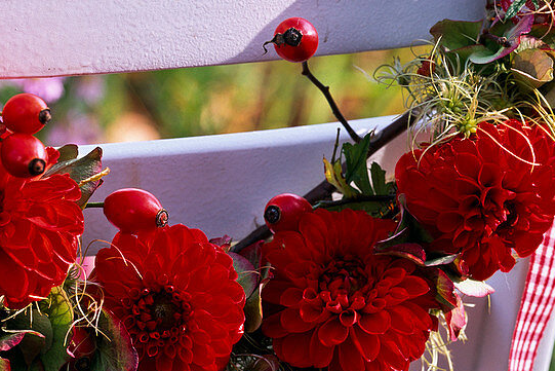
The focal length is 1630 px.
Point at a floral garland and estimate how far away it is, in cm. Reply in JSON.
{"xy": [172, 291], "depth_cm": 75.8}
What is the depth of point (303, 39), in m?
0.748
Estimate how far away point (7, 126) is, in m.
0.730
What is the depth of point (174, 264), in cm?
75.8
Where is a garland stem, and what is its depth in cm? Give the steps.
Position in the image: (327, 187)
Edges: (232, 251), (408, 117)
Span in the image = √((408 − 232)² + (251 − 117)²) = 221 px
Actual span ≈ 10.8 cm
Depth = focal length × actual span / span in the image = 1630 × 10.8 / 221 = 79.7 cm
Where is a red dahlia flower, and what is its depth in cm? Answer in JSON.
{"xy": [345, 299], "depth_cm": 76.8}
